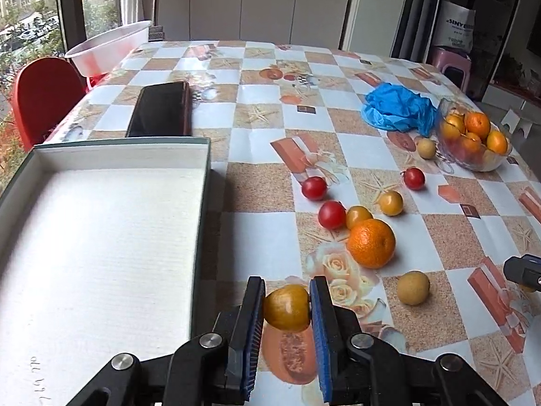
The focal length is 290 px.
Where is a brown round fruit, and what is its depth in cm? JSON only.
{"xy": [285, 306], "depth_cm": 11.1}
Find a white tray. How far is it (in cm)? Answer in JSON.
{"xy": [81, 270], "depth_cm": 18.2}
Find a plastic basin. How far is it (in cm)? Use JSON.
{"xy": [94, 57], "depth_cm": 77.5}
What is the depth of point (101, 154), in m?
0.25
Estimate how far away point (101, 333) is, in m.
0.15
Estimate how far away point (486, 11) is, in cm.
138.7
